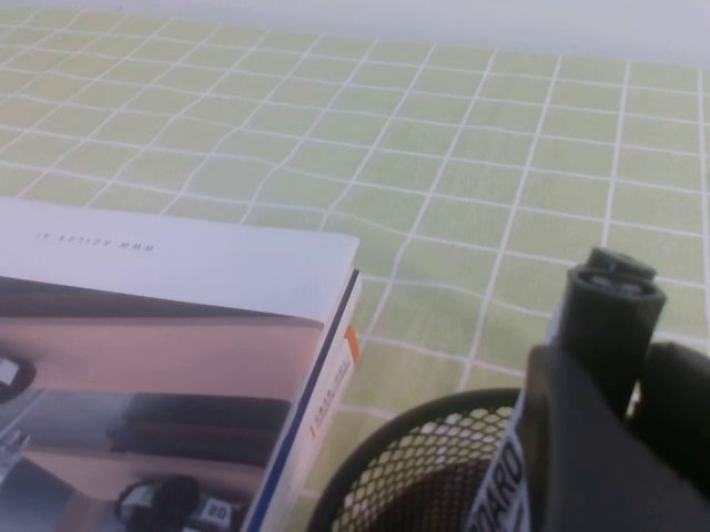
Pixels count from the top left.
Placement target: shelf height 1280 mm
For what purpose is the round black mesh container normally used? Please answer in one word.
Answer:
Storage
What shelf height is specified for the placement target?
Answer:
1280 mm
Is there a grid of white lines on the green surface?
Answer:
Yes, white lines form a grid across the green surface.
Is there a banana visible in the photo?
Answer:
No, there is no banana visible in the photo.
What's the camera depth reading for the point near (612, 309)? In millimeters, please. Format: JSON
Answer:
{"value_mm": 120}
